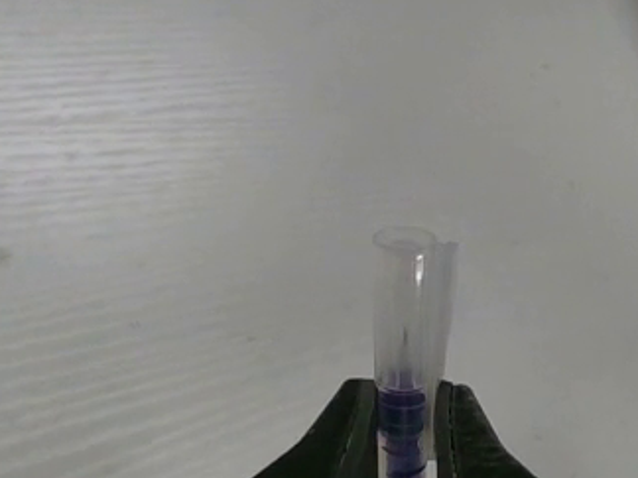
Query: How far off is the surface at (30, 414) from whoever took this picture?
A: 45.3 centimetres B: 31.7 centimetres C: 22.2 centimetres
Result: C
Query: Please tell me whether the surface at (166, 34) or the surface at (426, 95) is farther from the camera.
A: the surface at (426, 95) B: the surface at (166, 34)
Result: A
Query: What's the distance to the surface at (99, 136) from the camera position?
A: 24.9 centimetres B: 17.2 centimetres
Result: A
